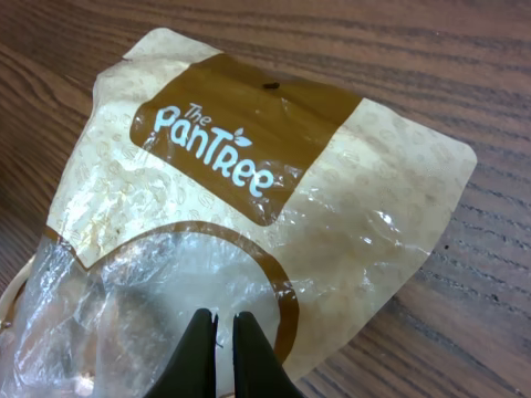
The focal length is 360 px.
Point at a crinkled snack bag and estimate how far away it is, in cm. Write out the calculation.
Position in the image: (258, 195)
Endpoints: (57, 192), (322, 359)
Apparent size = √((322 - 57)² + (359 - 192)²) = 313 px
True size ≈ 11.5 cm
Depth = focal length × true size / apparent size = 360 × 11.5 / 313 = 13.2 cm
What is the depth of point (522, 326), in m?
0.112
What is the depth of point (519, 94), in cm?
12.5
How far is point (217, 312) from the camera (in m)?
0.124
